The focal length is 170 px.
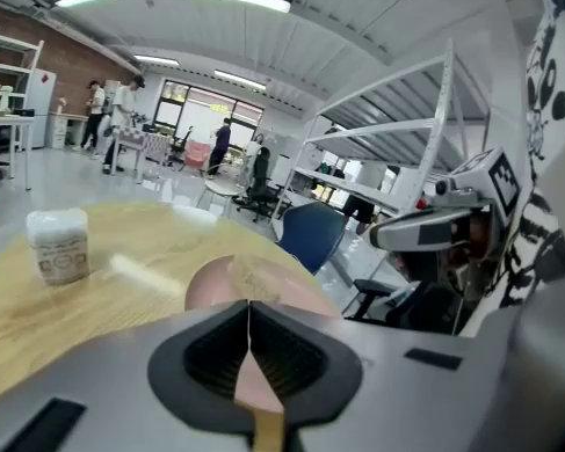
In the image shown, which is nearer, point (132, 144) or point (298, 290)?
point (298, 290)

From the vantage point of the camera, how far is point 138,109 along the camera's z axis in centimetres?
371.1

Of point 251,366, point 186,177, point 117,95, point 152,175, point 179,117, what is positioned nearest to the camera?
point 251,366

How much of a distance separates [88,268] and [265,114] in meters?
5.728

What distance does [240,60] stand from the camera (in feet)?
8.990

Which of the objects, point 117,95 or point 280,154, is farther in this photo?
point 280,154

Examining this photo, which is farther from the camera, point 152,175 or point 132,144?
point 152,175

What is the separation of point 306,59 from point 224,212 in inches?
121.63

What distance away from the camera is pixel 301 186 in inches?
232.60

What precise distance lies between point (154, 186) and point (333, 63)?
144.75 inches

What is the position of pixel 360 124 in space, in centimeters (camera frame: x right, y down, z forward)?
(107.4, -131.0, 209.7)

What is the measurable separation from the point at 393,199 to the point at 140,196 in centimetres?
266.1

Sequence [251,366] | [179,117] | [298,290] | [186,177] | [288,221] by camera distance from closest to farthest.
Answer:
[251,366], [298,290], [288,221], [186,177], [179,117]

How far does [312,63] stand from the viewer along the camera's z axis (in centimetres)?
247.6

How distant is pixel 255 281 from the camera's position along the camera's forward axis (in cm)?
25.1

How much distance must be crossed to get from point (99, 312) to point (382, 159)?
2220 mm

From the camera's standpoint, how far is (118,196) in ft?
5.146

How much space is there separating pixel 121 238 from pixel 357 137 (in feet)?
5.707

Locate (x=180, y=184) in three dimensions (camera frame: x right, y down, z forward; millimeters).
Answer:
(-1949, -796, 2952)

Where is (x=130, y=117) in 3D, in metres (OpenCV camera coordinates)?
(-2.319, -1.729, 1.815)

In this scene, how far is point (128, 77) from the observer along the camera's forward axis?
118.40 inches

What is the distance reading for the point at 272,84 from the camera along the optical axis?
3.742m

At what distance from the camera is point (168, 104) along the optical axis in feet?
12.941
